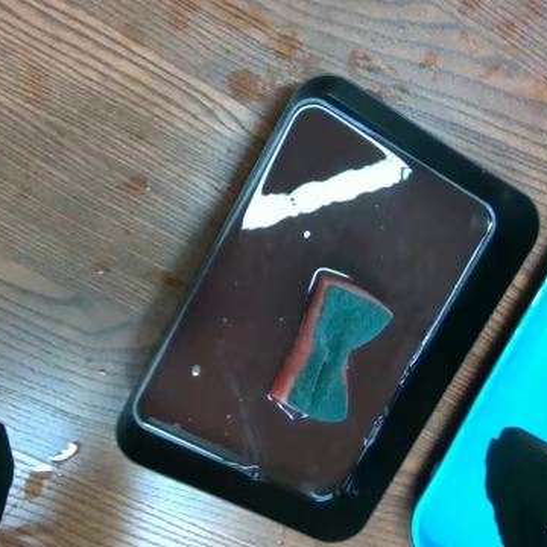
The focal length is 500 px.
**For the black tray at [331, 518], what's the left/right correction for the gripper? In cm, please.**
right 6 cm

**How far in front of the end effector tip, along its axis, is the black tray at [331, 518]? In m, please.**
approx. 0.17 m

